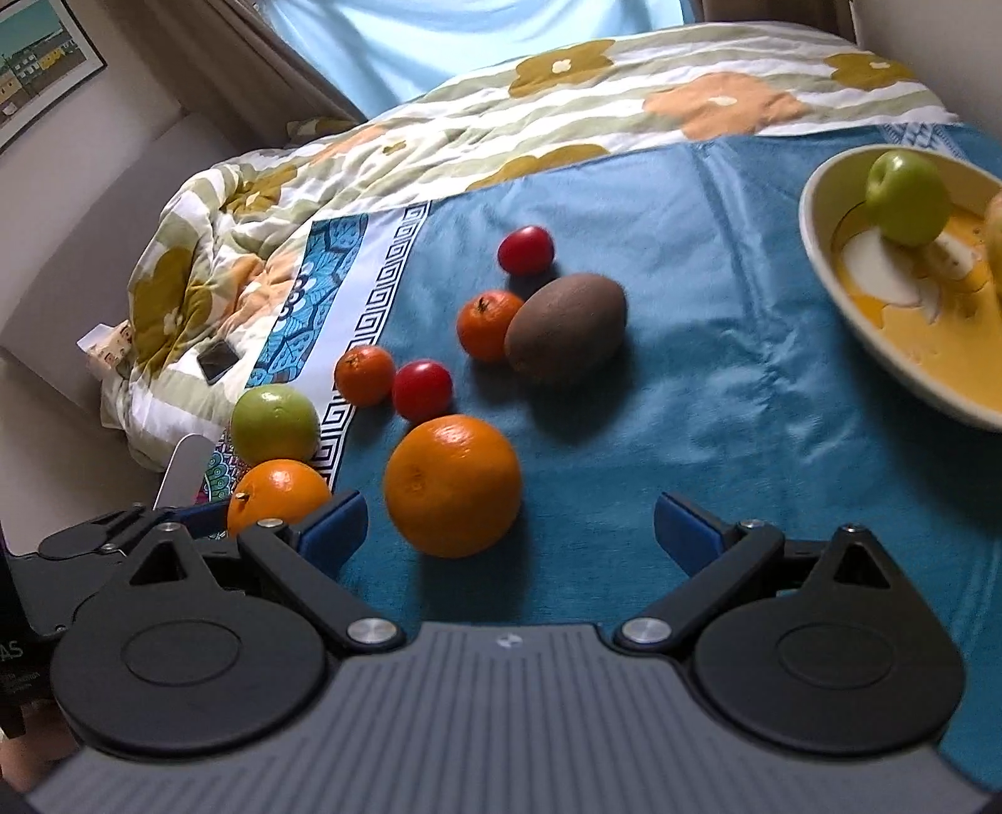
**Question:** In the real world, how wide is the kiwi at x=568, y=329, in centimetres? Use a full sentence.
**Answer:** Width-wise, the kiwi at x=568, y=329 comes in at 6.4 centimetres.

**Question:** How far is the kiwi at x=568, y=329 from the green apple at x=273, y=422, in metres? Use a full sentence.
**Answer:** In the real scene, the kiwi at x=568, y=329 and the green apple at x=273, y=422 are separated by 0.164 metres, point to point.

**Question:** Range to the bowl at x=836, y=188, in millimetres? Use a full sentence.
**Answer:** The distance between the lens and the bowl at x=836, y=188 is 196 millimetres.

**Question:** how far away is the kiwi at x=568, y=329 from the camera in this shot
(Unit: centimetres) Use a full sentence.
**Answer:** Looking through the camera, the kiwi at x=568, y=329 is about 20.2 centimetres away.

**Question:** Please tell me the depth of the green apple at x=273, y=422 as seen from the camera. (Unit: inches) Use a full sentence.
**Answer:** The distance from the camera to the green apple at x=273, y=422 is 9.2 inches.

